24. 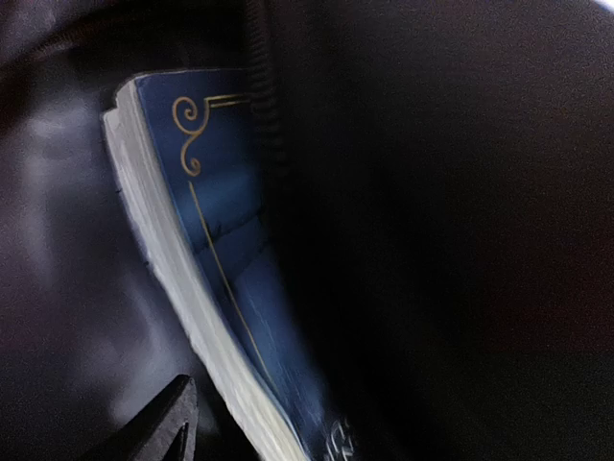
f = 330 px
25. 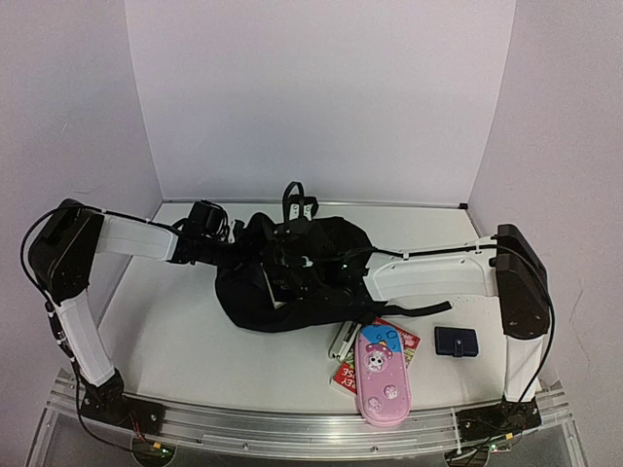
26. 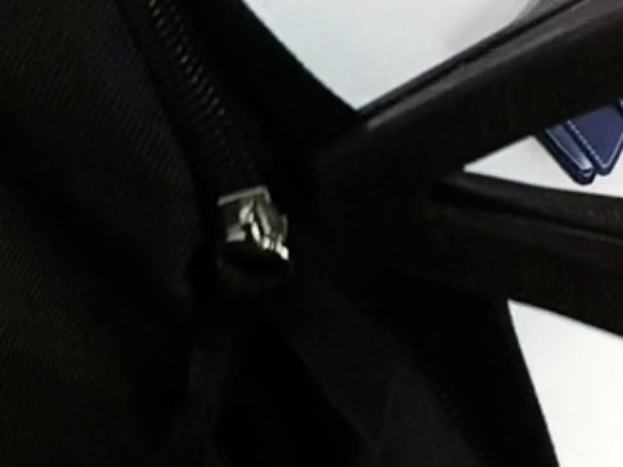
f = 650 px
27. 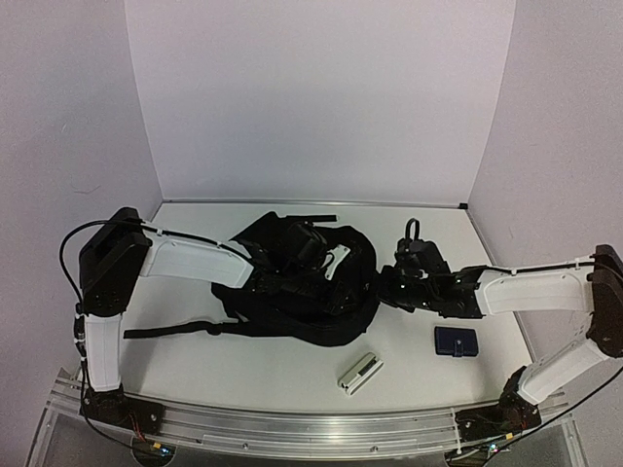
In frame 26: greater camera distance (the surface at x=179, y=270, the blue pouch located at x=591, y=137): the blue pouch located at x=591, y=137
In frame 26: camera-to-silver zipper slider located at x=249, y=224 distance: 0.10 m
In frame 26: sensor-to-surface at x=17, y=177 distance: 0.11 m
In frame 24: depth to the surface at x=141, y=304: 0.12 m
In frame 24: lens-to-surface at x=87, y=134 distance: 0.10 m
